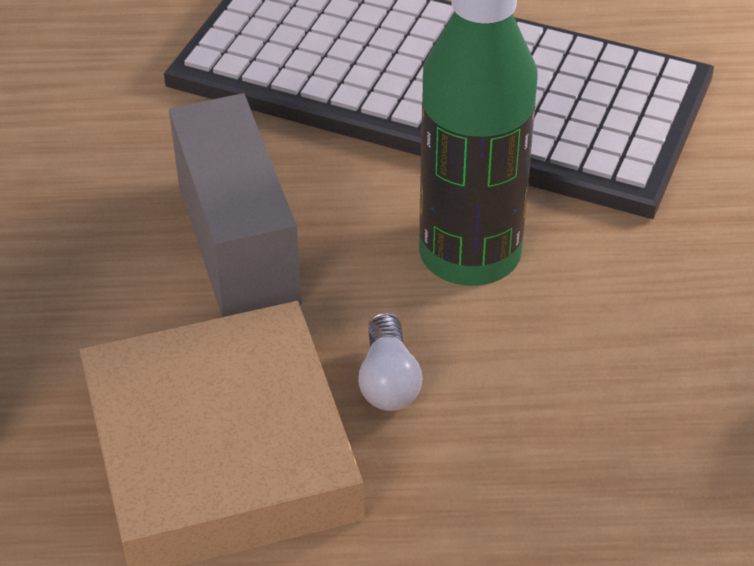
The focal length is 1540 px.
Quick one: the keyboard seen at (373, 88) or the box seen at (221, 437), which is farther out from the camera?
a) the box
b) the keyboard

b

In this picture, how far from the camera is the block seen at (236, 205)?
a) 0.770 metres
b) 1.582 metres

a

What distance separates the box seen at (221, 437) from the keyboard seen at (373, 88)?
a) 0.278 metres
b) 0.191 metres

a

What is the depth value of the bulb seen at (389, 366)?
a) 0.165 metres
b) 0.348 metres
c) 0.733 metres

c

